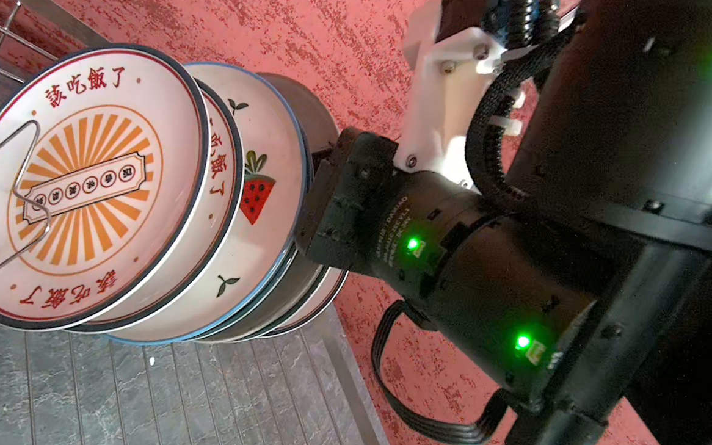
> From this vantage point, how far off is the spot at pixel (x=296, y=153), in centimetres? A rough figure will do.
About 28 centimetres.
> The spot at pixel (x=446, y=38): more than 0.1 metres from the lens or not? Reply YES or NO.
YES.
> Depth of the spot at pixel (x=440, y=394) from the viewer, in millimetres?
About 733 millimetres.
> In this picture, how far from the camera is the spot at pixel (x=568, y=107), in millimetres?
About 140 millimetres.
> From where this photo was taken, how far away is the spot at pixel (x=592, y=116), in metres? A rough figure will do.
About 0.14 metres.
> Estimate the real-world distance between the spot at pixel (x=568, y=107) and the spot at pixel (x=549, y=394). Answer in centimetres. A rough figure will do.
About 8 centimetres.
